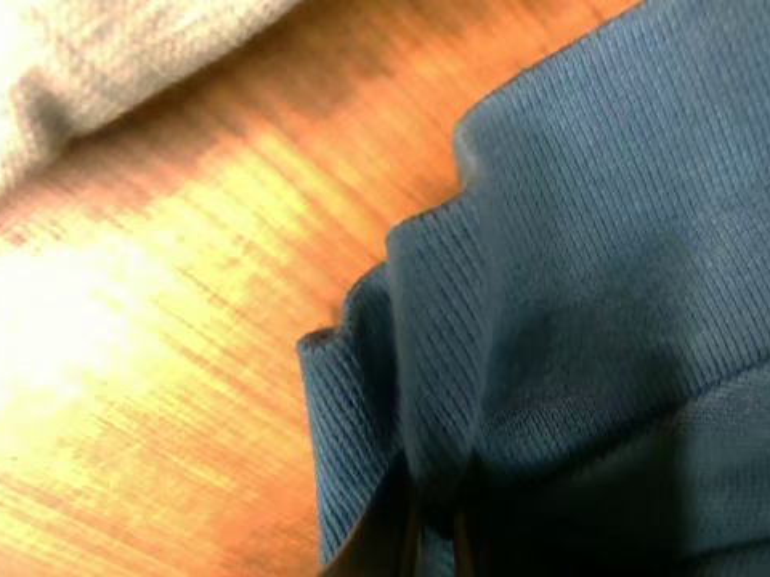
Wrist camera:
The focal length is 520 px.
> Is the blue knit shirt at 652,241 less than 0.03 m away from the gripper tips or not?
no
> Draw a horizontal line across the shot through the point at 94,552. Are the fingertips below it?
no
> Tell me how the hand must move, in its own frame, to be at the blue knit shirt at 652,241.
right 0.041 m, up 0.037 m and forward 0.022 m
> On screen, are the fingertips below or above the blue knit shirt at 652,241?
below
